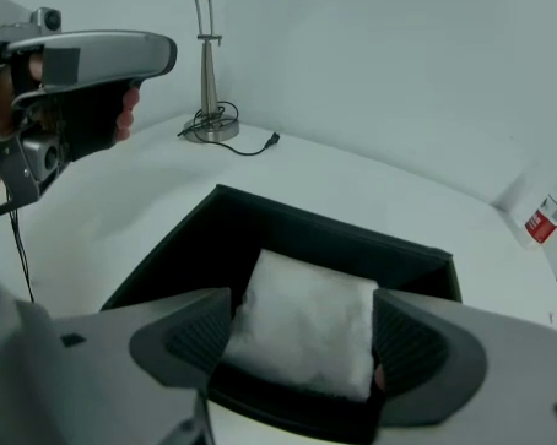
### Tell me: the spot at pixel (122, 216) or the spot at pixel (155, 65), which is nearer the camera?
the spot at pixel (155, 65)

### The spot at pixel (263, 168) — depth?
around 354mm

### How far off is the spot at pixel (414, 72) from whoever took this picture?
around 247mm

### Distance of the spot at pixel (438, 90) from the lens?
around 240mm

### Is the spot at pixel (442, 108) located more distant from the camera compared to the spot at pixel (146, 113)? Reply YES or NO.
NO

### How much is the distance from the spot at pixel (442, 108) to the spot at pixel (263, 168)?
around 407mm

